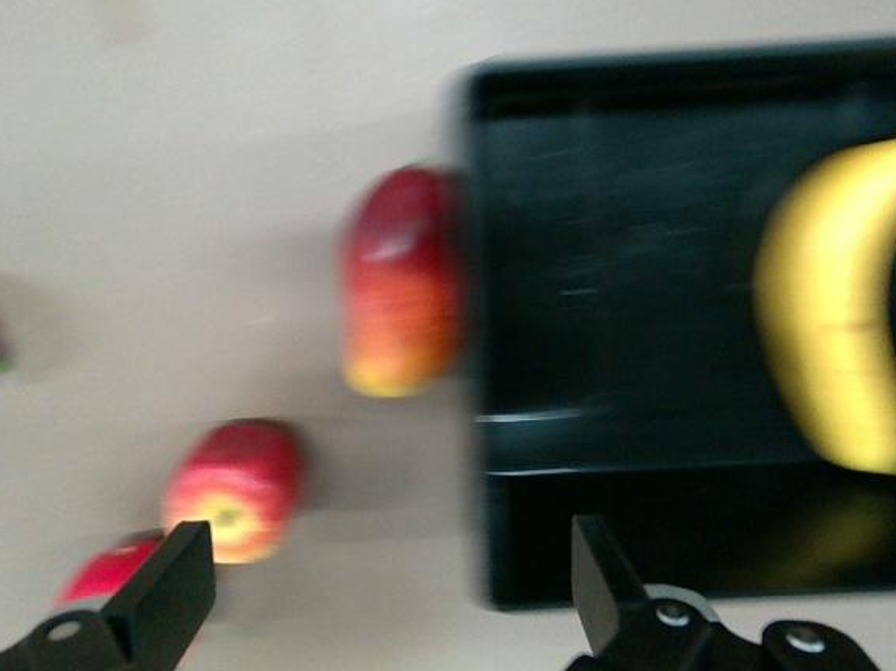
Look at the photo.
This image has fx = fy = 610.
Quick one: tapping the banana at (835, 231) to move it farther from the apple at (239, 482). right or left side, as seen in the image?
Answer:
Left
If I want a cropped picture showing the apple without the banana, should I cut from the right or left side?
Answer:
Right
